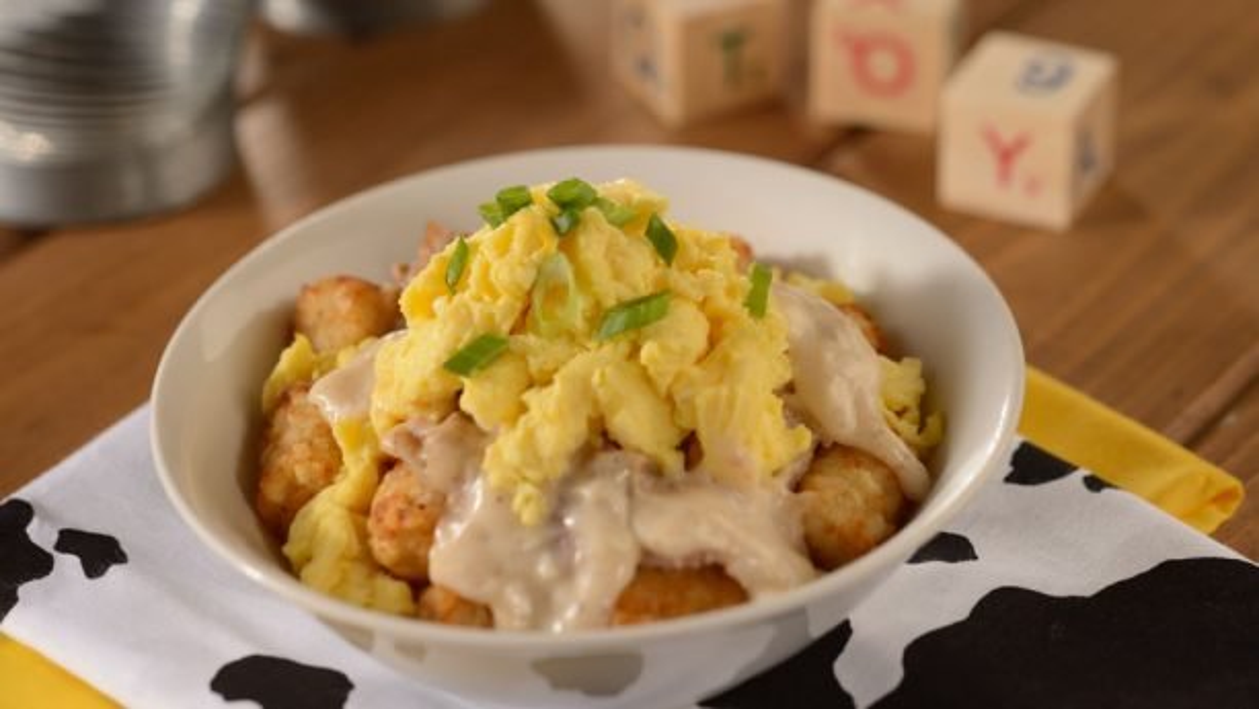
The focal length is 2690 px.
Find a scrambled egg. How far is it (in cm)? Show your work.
Position in the image: (571, 372)
Edge pixels: (263, 409), (849, 299)
Size in the image = sqrt((849 - 263)**2 + (409 - 299)**2) = 596 px
Physical size ~ 11.5 cm
Distance = focal length * physical size / size in the image = 2690 * 11.5 / 596 = 51.9 cm
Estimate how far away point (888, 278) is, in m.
0.589
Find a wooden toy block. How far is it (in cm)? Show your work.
Position in the image: (1027, 130)
Edge pixels: (976, 212), (1077, 48)
Size in the image = sqrt((1077 - 976)**2 + (212 - 48)**2) = 193 px
Physical size ~ 5.2 cm
Distance = focal length * physical size / size in the image = 2690 * 5.2 / 193 = 72.5 cm
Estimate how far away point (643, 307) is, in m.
0.514
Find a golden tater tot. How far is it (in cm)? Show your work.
Position in the image: (294, 459)
Edge pixels: (278, 537), (309, 385)
Size in the image = sqrt((309 - 278)**2 + (537 - 385)**2) = 155 px
Physical size ~ 3.1 cm
Distance = focal length * physical size / size in the image = 2690 * 3.1 / 155 = 53.8 cm
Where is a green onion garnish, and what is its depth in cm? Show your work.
Position in the image: (555, 299)
Edge pixels: (551, 336), (557, 251)
Size in the image = sqrt((557 - 551)**2 + (336 - 251)**2) = 85 px
Physical size ~ 1.6 cm
Distance = focal length * physical size / size in the image = 2690 * 1.6 / 85 = 50.6 cm
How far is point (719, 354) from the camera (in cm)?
51.9
